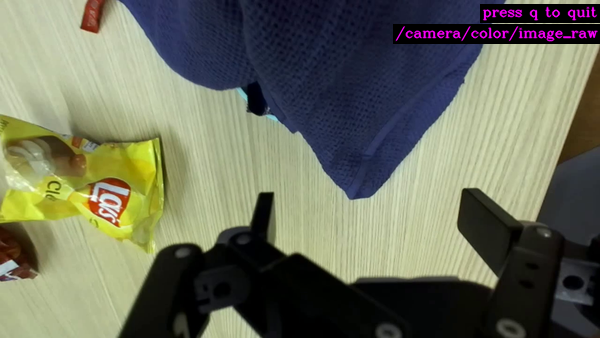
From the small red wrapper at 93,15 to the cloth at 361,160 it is 0.247 m.
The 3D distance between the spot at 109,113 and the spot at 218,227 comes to 0.163 m.
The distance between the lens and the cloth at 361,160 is 0.274 m.
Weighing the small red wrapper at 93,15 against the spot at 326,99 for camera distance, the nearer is the spot at 326,99.
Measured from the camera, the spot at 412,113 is 0.264 m away.
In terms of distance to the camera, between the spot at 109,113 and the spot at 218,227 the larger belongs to the spot at 218,227.
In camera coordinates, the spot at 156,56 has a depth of 0.298 m.
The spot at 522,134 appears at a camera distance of 0.295 m.
